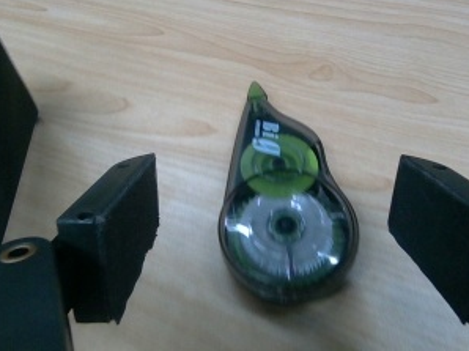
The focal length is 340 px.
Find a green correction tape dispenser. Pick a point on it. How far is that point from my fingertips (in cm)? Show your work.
Where the fingertips would meet: at (267, 188), depth ≈ 11.2 cm
Green correction tape dispenser: at (288, 229), depth ≈ 11.9 cm
Ahead = object depth − fingertip depth = 11.9 − 11.2 = 0.7 cm
Right of the fingertips ≈ 0.8 cm
Down from the fingertips ≈ 1.5 cm
Total distance = √(ahead² + right² + down²) = √(0.7² + 0.8² + 1.5²) = 1.8 cm
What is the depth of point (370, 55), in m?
0.193
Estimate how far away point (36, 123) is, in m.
0.177
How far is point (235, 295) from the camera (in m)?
0.121
